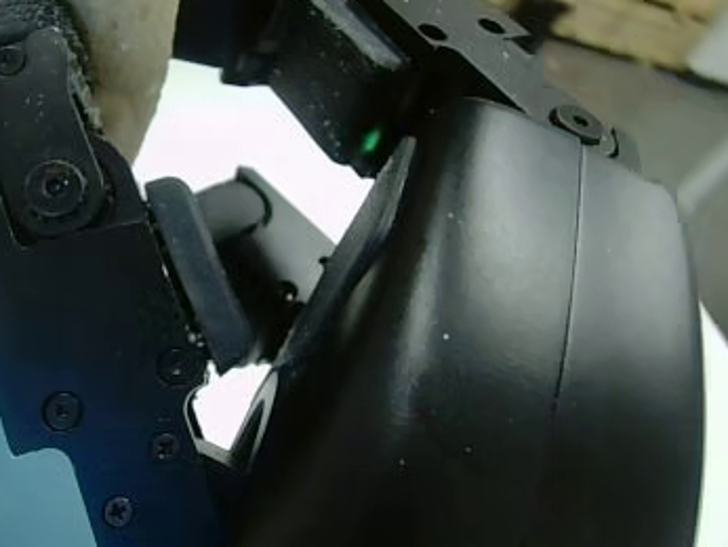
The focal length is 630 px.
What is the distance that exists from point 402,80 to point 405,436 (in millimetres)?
55

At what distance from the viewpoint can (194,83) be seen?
436 mm

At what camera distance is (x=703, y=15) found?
344.7 cm

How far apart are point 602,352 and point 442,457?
2.1cm

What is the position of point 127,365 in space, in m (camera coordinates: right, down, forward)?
(-0.026, 0.010, 0.067)

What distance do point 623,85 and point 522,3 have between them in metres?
0.62

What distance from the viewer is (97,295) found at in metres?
0.07

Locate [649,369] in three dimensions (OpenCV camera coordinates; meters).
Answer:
(0.027, 0.009, 0.068)

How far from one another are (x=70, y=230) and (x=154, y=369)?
18 mm

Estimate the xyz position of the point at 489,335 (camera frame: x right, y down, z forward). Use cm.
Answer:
(1.2, 0.6, 6.4)

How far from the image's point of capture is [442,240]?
6.7cm

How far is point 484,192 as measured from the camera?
7.2 centimetres

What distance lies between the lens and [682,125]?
314.5 centimetres

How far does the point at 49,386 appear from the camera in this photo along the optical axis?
65 mm

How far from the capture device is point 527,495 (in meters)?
0.06

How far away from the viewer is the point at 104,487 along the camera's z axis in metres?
0.07

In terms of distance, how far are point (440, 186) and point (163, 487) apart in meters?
0.04
